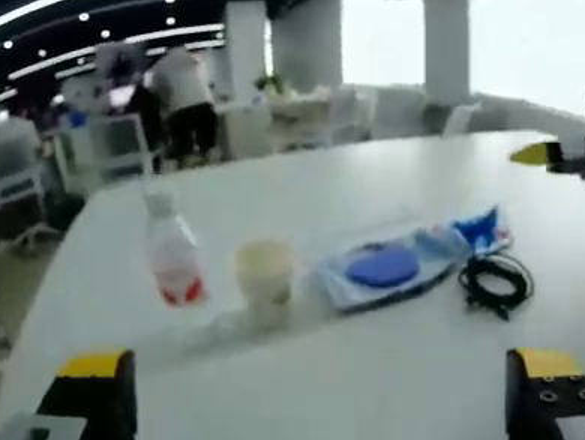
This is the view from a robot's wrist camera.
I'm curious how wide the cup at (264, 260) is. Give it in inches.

2.1 inches

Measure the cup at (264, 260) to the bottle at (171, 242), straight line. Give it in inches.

4.2 inches

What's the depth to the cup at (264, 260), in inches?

13.6 inches

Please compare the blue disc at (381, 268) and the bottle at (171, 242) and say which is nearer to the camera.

the bottle

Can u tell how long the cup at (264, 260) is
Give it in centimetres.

10.1 centimetres

